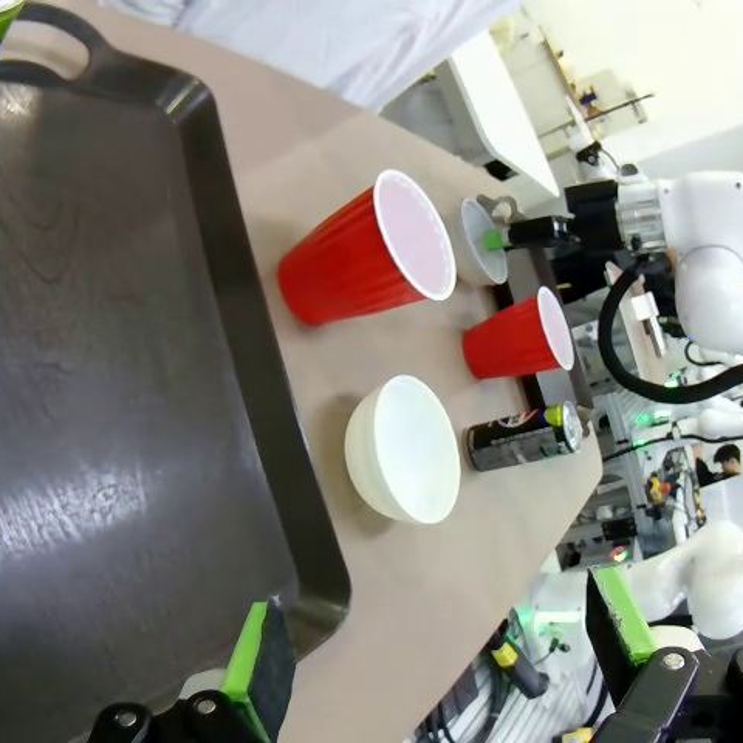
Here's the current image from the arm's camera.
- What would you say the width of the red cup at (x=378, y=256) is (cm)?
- I'd put it at 7.9 cm.
